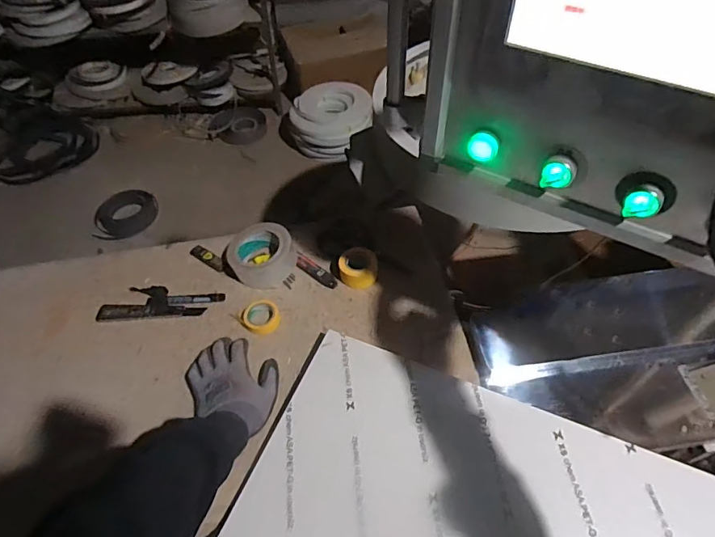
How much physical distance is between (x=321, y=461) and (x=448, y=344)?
26.3cm

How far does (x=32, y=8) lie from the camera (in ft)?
6.86

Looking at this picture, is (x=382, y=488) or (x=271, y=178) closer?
(x=382, y=488)

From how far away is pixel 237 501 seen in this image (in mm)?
581

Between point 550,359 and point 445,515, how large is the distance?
0.936 ft

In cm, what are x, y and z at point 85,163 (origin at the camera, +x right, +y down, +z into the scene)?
(-139.0, -53.3, 236.8)

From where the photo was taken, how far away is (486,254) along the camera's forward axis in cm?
203.6

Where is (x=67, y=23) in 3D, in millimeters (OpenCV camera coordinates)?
(-1377, -1163, 2203)

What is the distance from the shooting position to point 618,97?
1.192 feet

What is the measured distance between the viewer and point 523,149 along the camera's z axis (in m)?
0.44

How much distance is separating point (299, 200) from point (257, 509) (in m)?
1.93

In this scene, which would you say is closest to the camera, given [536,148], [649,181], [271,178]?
[649,181]

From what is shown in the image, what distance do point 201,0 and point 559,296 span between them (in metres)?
2.40

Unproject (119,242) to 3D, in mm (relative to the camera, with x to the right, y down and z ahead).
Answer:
(-1100, -121, 2148)

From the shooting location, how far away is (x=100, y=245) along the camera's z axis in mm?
2101

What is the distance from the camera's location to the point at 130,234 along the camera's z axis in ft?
7.17

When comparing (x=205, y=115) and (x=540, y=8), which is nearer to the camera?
(x=540, y=8)

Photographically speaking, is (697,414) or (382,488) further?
(697,414)

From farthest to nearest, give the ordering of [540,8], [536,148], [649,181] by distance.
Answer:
[536,148]
[649,181]
[540,8]

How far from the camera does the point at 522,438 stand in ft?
2.02

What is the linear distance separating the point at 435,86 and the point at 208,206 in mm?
1991

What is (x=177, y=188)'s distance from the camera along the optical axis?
7.635ft

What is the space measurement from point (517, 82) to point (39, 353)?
81.9 cm
